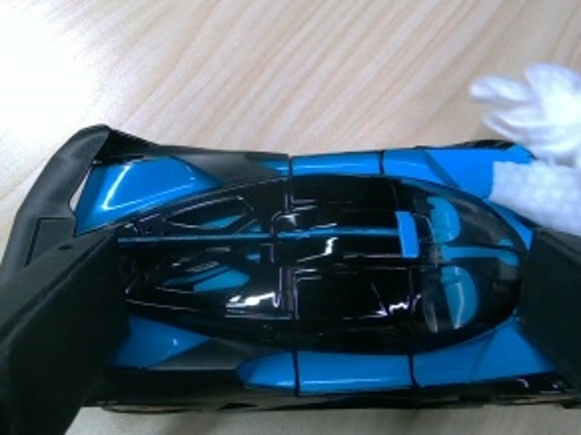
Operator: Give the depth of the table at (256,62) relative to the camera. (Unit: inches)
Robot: 6.7 inches.
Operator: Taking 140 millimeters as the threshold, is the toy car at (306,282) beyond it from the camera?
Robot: No.
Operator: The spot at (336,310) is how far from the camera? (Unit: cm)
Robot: 9.1 centimeters.
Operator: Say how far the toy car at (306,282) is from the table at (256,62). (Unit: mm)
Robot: 110 millimeters.
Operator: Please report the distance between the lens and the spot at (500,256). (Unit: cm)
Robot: 9.9 centimeters.
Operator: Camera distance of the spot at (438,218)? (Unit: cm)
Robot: 10.4 centimeters.
